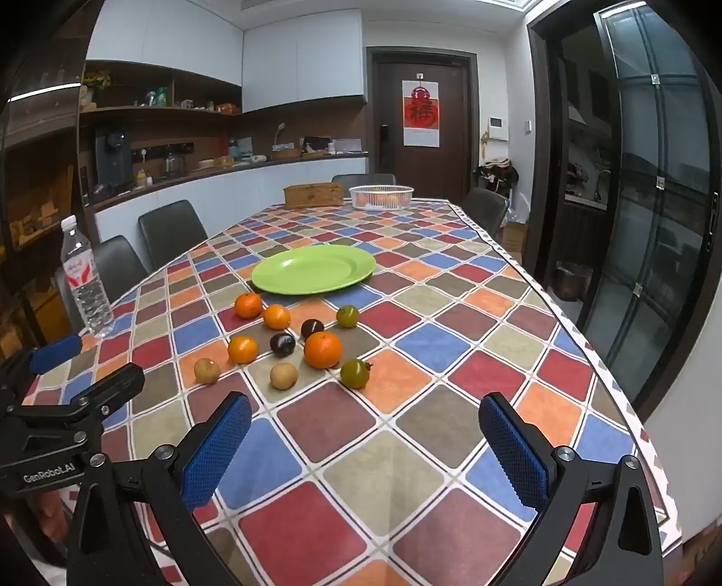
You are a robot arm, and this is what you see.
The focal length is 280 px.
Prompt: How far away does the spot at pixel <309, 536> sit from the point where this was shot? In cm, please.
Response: 13.6 centimetres

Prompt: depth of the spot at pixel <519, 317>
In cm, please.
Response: 35.4 centimetres

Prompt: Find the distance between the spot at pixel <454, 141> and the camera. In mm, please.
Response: 2138 millimetres

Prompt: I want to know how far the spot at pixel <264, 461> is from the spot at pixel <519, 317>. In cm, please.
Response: 36.1 centimetres

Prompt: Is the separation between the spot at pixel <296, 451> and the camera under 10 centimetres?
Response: no

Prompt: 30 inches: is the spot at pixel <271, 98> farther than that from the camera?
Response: yes

